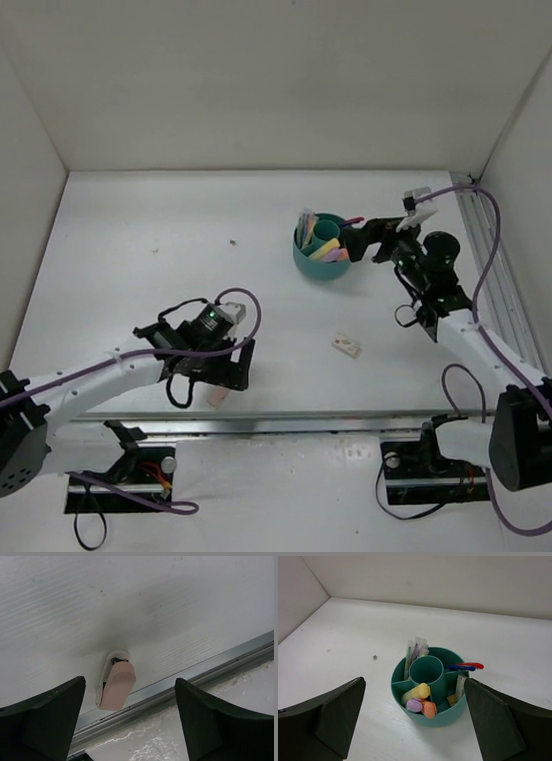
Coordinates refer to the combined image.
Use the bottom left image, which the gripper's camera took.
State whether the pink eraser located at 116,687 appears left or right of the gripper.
I'm going with left.
